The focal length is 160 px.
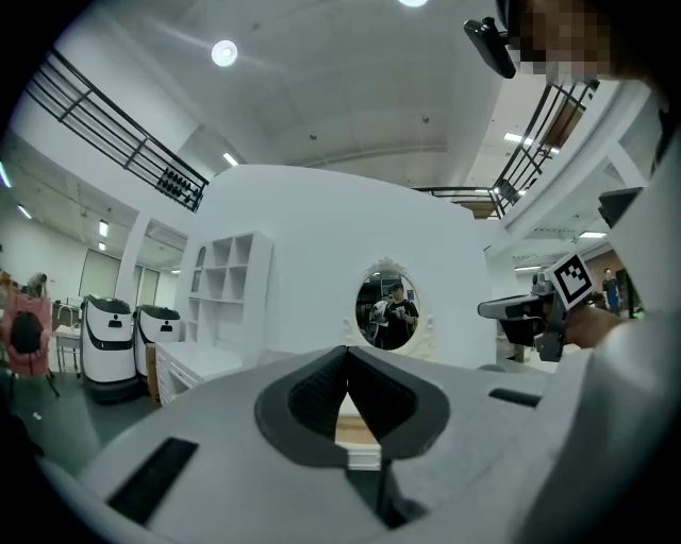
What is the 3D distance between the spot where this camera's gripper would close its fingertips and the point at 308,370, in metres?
0.044

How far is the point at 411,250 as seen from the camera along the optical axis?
3.844ft

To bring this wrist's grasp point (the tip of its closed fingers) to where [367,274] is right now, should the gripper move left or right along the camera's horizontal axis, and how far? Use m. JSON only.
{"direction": "right", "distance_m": 0.165}

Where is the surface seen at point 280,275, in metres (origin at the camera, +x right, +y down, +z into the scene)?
(-0.573, 0.055, 1.394)

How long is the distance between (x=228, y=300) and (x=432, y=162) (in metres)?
6.608

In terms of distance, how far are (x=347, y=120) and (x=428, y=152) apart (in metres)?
2.840

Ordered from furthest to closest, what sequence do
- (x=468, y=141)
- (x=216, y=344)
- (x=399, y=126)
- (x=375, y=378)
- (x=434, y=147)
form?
1. (x=434, y=147)
2. (x=399, y=126)
3. (x=468, y=141)
4. (x=216, y=344)
5. (x=375, y=378)

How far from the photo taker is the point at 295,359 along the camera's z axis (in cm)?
8.6

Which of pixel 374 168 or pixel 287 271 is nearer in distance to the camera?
pixel 287 271

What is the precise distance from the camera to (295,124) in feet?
11.078

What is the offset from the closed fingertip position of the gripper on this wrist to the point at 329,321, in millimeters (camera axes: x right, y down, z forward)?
(-116, 335, 1054)

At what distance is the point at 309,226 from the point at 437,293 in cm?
122.3

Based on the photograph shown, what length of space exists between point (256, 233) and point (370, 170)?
5.243 m

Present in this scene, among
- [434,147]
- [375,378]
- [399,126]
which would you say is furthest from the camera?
[434,147]

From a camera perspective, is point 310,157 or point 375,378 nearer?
point 375,378

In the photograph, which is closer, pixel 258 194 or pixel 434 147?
pixel 258 194

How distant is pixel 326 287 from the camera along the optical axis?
4.087ft

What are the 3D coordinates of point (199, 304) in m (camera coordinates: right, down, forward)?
(-1.466, 0.355, 1.290)

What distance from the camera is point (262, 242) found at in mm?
1384

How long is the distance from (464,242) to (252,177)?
274.0cm

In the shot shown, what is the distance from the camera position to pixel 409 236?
3.963 feet

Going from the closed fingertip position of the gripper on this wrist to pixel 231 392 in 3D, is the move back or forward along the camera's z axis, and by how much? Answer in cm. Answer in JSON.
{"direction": "back", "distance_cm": 6.0}

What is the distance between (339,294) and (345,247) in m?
0.394

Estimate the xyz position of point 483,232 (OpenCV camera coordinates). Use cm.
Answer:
(312.5, -84.1, 287.2)

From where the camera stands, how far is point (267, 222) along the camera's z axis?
162.4 cm

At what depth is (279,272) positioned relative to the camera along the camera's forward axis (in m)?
1.407

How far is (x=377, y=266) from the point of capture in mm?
1139
